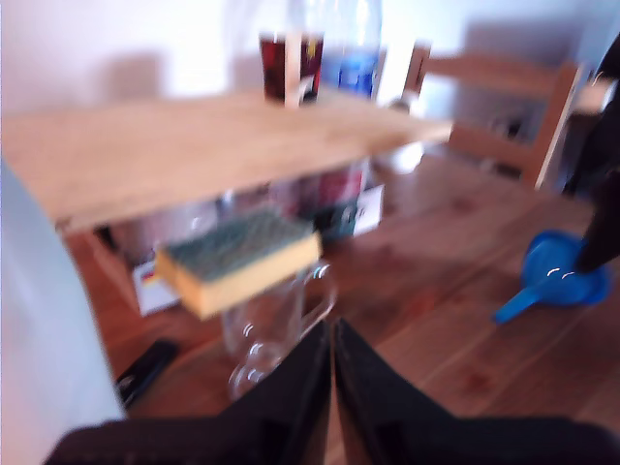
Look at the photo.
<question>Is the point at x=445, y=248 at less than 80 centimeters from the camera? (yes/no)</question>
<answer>yes</answer>
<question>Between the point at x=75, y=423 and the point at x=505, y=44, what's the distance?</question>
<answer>About 137.8 centimeters apart.</answer>
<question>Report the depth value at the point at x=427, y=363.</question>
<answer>I'd estimate 36.4 centimeters.</answer>
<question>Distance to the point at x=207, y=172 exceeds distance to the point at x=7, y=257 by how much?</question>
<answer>18.5 centimeters farther.</answer>
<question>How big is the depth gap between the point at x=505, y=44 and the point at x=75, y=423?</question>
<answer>Estimated 103.2 centimeters.</answer>
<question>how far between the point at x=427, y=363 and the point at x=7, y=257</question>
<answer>The distance is about 30.1 centimeters.</answer>
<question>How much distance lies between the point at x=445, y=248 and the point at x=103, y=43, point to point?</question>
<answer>It comes to 54.5 centimeters.</answer>
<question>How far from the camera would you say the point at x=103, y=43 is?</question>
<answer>The point at x=103, y=43 sits about 61.8 centimeters away.</answer>
